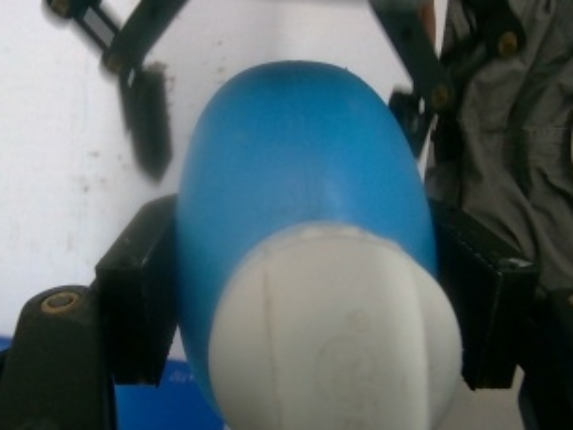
3D dist the bottle seen at x=301, y=173 to the cap seen at x=339, y=331: 3.2 centimetres
the cap seen at x=339, y=331 depth: 5.8 centimetres
real distance the surface at x=51, y=261 to the surface at x=271, y=40: 27.5 centimetres
further back: the surface at x=175, y=263 or the surface at x=51, y=261: the surface at x=51, y=261
measured depth of the surface at x=322, y=92: 9.1 centimetres
the surface at x=173, y=205-to-surface at x=46, y=66 depth gap: 24.1 centimetres
deeper object, the surface at x=271, y=40 vs the bottle seen at x=301, y=173: the surface at x=271, y=40
